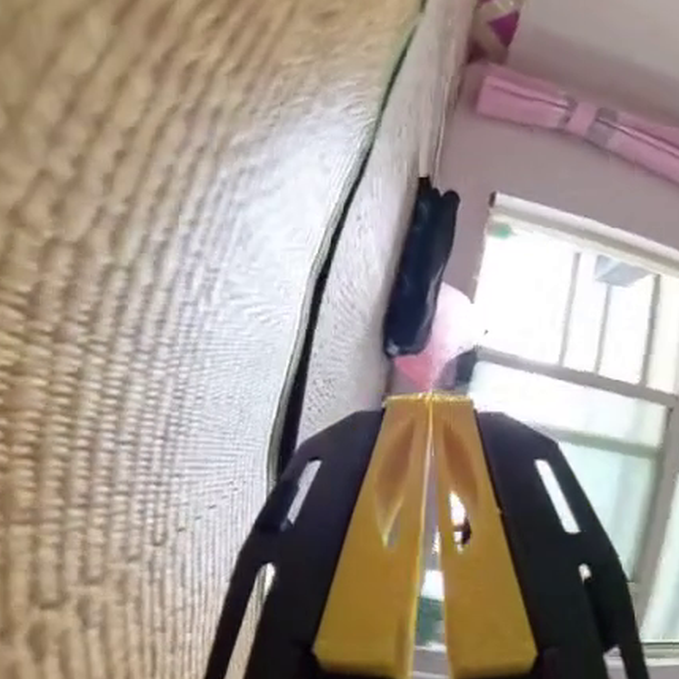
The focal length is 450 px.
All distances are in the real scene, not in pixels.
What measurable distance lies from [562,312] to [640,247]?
0.579 metres

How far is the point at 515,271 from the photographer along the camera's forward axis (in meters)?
2.055

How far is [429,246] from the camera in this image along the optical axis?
0.982 meters

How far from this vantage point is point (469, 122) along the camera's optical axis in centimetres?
207.3

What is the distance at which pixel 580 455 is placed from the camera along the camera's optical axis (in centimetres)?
186.0

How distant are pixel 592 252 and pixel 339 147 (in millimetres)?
2101

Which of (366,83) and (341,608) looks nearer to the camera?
(341,608)

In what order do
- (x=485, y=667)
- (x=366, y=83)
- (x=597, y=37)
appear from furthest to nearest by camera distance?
(x=597, y=37)
(x=366, y=83)
(x=485, y=667)

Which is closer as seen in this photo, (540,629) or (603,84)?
(540,629)

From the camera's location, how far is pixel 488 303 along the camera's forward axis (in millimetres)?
2051

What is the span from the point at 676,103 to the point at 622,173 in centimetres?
54.8

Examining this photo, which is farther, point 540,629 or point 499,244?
point 499,244

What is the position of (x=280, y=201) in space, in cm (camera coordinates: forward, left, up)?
(28.6, 4.0, 8.9)

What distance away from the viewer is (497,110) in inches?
79.22

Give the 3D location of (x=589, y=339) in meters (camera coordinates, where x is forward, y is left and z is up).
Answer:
(1.958, -1.214, 0.024)

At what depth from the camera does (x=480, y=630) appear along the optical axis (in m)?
0.058

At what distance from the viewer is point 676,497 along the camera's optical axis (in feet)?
5.727

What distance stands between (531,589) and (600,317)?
2.296 metres

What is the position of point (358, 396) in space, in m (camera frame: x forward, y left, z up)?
(0.953, -0.039, -0.120)

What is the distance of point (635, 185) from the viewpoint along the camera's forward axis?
6.222 feet

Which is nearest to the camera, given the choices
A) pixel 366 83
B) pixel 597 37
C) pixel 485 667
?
pixel 485 667

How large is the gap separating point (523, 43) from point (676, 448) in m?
2.234

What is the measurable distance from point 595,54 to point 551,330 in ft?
4.770
